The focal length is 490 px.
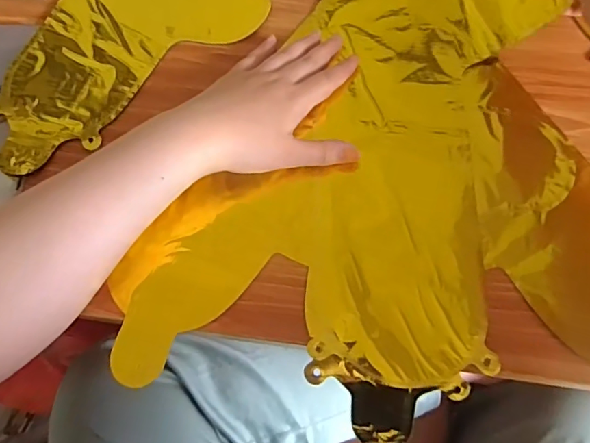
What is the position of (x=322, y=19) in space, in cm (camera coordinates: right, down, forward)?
(2.5, -18.7, 43.8)

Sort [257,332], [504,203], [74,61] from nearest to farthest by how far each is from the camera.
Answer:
[257,332]
[504,203]
[74,61]

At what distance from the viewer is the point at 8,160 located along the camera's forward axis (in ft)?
1.225

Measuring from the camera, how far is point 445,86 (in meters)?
0.414

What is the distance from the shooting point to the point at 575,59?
427mm

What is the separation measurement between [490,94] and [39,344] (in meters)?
0.389

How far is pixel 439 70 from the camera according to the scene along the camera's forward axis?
0.420 metres

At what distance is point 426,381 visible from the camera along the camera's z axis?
1.079 ft

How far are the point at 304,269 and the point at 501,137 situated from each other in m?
0.193

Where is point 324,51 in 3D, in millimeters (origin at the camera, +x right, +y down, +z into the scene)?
(26, -150, 418)

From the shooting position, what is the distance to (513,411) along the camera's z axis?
0.569 m

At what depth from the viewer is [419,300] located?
1.155ft

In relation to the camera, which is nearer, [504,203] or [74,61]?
[504,203]

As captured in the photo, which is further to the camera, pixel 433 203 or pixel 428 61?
pixel 428 61

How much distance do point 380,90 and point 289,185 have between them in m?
0.116

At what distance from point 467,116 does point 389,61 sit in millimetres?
82

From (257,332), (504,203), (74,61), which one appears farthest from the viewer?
(74,61)

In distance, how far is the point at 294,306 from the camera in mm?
348

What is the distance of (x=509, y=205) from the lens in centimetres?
37.7

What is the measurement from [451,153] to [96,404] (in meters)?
0.383

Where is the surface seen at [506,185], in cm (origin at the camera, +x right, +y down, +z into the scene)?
(16.3, -2.9, 38.4)

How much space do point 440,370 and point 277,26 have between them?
311mm

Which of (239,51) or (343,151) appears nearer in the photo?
(343,151)
